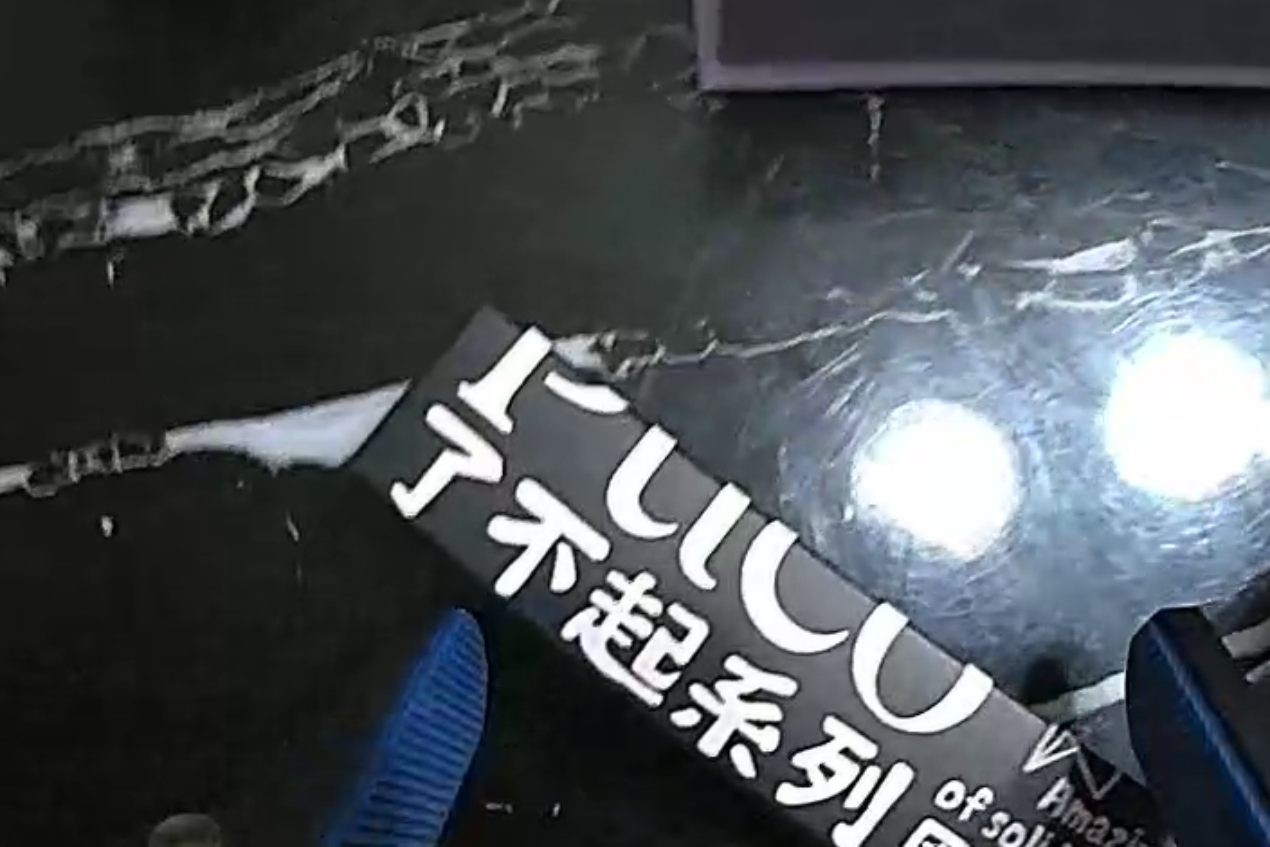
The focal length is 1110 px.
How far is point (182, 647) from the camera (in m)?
0.121
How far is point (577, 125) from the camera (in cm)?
14.5
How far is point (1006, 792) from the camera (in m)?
0.120
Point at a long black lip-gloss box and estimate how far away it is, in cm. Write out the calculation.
Location: (784, 658)
Opposite edges: (747, 793), (890, 605)
Size in the image = √((890 − 747)² + (793 − 605)²) = 236 px
Actual size ≈ 2.7 cm
Depth = focal length × actual size ÷ size in the image = 1110 × 2.7 ÷ 236 = 12.7 cm
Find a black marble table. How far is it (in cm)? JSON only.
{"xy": [172, 190], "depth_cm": 13.6}
